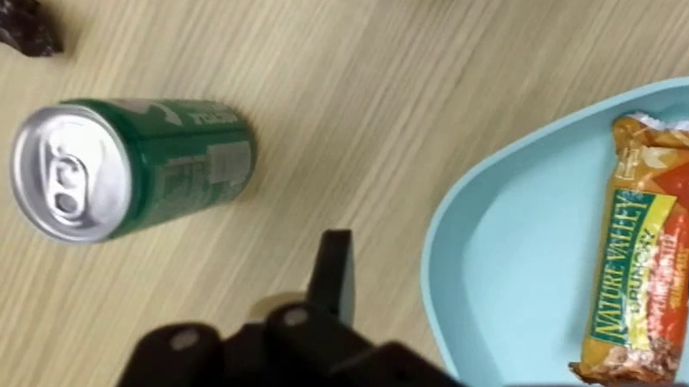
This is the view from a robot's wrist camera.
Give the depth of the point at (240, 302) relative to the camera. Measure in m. 0.352 metres
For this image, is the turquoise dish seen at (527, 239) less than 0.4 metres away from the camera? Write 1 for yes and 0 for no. 1
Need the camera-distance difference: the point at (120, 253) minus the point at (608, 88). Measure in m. 0.093 metres
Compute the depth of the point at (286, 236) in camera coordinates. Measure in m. 0.339 metres
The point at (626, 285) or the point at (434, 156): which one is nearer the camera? The point at (626, 285)
